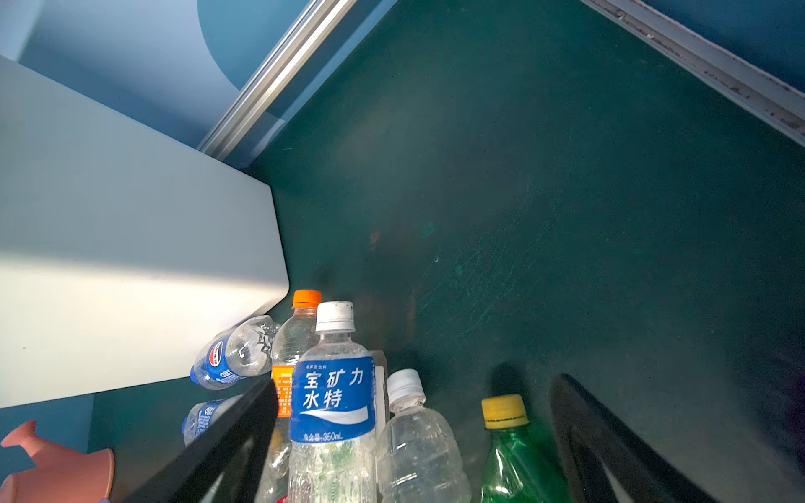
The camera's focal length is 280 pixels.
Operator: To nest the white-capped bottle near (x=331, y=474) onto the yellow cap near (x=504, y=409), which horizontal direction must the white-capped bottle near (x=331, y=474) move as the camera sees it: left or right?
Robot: Right.
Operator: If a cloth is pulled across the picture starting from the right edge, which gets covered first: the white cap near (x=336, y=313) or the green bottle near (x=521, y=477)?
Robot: The green bottle.
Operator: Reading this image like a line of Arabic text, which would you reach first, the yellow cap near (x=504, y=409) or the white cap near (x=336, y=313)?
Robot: The yellow cap.
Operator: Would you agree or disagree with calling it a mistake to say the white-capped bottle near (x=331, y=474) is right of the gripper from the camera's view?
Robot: Agree.
